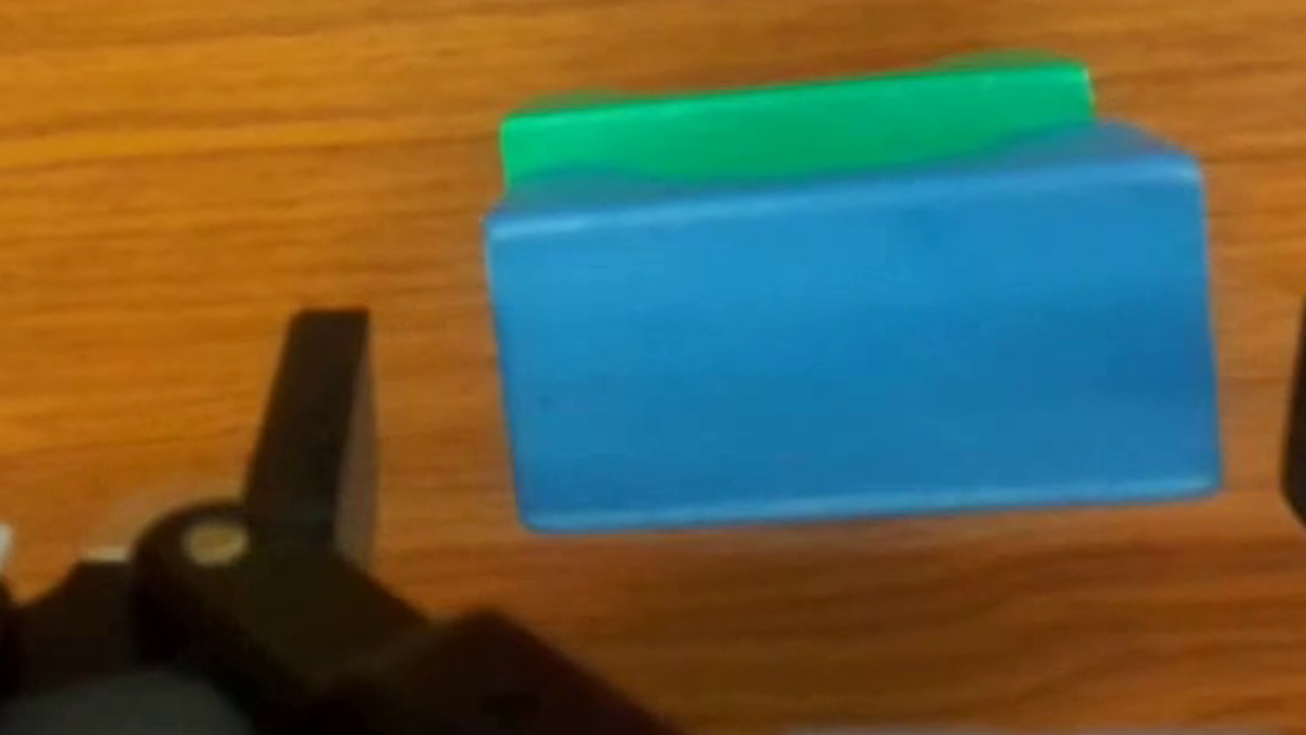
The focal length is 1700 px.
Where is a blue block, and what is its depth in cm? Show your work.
Position in the image: (865, 343)
Edge pixels: (500, 356), (1207, 305)
Size in pixels = sqrt((1207 - 500)^2 + (356 - 305)^2) = 709 px
Physical size ≈ 6.6 cm
Depth = focal length * physical size / size in pixels = 1700 * 6.6 / 709 = 15.8 cm
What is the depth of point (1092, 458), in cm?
15.9
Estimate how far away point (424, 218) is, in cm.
24.7
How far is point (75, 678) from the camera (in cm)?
11.0
